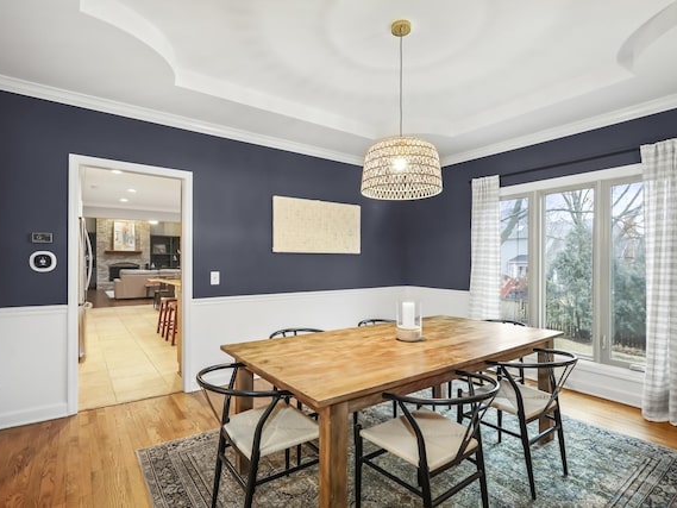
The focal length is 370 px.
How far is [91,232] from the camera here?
1174cm

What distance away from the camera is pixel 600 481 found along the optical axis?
2.09 metres

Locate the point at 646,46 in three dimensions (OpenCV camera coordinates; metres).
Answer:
(1.99, -1.33, 2.32)

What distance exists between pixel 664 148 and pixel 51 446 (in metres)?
5.11

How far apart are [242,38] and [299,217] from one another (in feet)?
6.72

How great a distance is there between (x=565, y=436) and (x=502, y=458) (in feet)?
2.19

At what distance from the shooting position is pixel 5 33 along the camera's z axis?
7.30 ft

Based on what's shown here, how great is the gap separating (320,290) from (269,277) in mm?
706

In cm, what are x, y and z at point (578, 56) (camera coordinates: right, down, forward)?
(175, -143, 263)

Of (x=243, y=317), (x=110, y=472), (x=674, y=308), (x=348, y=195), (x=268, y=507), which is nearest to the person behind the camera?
(x=268, y=507)

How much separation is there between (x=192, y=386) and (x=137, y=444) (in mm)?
1003

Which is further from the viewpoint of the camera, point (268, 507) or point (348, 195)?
point (348, 195)

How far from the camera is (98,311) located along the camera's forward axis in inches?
321

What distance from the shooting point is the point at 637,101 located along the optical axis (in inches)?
119

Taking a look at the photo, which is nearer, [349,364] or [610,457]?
[349,364]

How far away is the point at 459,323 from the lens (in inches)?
121

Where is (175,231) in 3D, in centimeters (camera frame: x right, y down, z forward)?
(-584, -81, 1321)

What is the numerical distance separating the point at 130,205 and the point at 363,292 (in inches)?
299

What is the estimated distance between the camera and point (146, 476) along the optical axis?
7.06 feet

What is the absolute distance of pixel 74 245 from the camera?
3009mm

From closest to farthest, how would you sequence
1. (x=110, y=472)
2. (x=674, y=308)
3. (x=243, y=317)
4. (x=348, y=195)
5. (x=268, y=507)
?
1. (x=268, y=507)
2. (x=110, y=472)
3. (x=674, y=308)
4. (x=243, y=317)
5. (x=348, y=195)

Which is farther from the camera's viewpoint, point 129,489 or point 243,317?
point 243,317

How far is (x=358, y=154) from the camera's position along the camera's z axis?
4.65m
